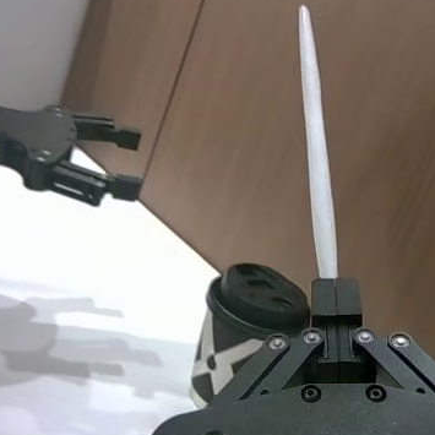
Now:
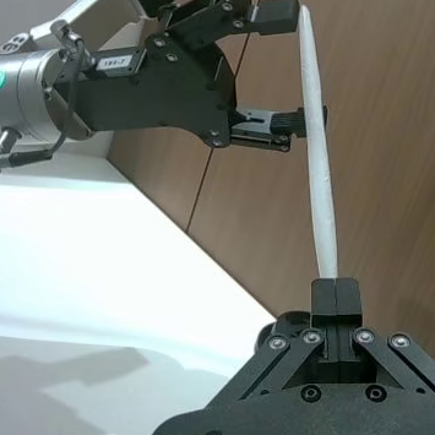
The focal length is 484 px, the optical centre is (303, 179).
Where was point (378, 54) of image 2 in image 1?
[331, 18]
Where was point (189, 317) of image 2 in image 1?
[142, 273]
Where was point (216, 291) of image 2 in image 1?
[169, 249]
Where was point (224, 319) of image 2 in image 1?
[177, 275]
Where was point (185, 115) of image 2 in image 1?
moved
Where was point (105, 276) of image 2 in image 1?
[56, 233]
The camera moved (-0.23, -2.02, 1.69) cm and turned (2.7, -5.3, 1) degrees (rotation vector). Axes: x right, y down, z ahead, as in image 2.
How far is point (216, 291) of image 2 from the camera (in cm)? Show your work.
Match in image 1: (169, 249)
Lens distortion: small
Without the rotation = (169, 249) rotated by (-2.7, 5.3, -1) degrees = (217, 273)
Shift in y = 273 - 291 = -18 px
Pixels from centre = 273 - 179 = 94 px
Depth = (focal length * move down - pixels from centre * move ahead) / shift = (484 * (-2.02) - 94 * 1.69) / (-18) = (-977.68 - 158.86) / (-18) = -1136.54 / (-18) = 63.1 cm
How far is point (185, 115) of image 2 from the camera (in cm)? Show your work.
Match in image 1: it moved, so can't triangulate
Estimated depth ≈ 27.8 cm
